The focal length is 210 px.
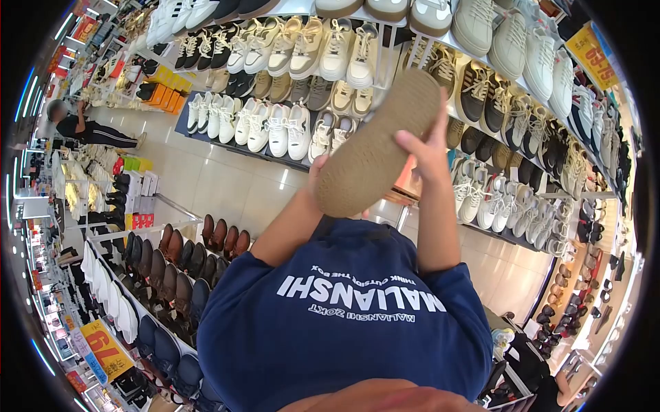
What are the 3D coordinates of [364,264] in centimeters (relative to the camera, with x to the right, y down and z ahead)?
(6.0, 9.9, 33.2)

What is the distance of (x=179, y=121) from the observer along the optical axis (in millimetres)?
1142

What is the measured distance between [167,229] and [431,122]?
59.19 inches

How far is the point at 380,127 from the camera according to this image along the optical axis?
27.8cm

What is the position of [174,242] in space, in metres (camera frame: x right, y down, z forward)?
(-0.997, 0.249, 1.101)

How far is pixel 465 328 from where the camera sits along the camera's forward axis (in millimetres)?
204

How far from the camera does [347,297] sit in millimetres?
254

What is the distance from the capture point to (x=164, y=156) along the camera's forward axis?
7.352ft

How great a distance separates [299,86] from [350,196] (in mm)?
894

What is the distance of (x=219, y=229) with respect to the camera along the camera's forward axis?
5.077ft

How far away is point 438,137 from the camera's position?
28.5 centimetres

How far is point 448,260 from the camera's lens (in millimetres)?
360

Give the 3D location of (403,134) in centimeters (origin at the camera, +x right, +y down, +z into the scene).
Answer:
(10.6, -9.7, 27.1)

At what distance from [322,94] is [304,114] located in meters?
0.14

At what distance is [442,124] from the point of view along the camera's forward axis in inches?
11.15

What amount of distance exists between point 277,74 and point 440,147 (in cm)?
67.9
